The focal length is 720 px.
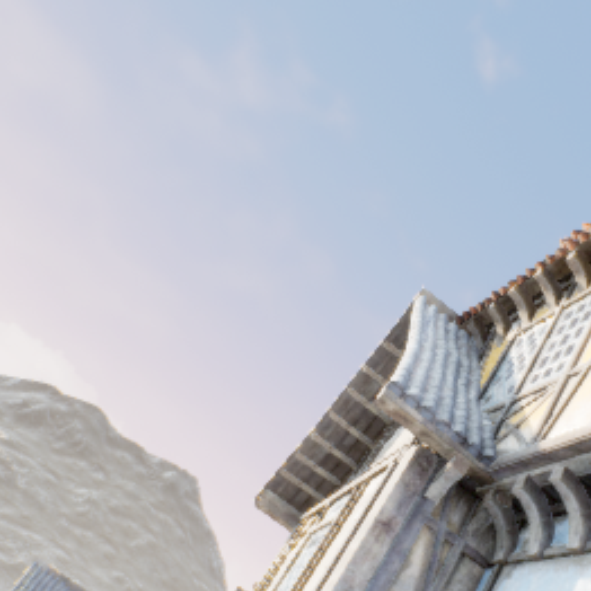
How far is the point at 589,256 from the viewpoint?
7720mm

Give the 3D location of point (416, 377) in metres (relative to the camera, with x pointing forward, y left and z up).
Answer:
(6.83, -1.20, -0.82)

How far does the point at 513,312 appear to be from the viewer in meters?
9.14

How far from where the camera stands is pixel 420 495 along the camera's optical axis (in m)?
6.43

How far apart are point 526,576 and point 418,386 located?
6.36 ft

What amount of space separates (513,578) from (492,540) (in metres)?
0.66

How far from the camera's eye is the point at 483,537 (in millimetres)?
6407

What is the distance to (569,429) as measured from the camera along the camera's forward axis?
18.2ft

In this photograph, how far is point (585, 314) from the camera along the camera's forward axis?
7112mm

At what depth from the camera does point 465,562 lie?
6247mm

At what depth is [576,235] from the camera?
7.77 metres

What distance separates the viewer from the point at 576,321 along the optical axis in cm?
719

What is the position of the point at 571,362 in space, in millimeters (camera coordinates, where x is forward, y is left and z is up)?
(6419, -2619, -633)

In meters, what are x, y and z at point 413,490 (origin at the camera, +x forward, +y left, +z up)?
(6.48, -1.13, -1.84)
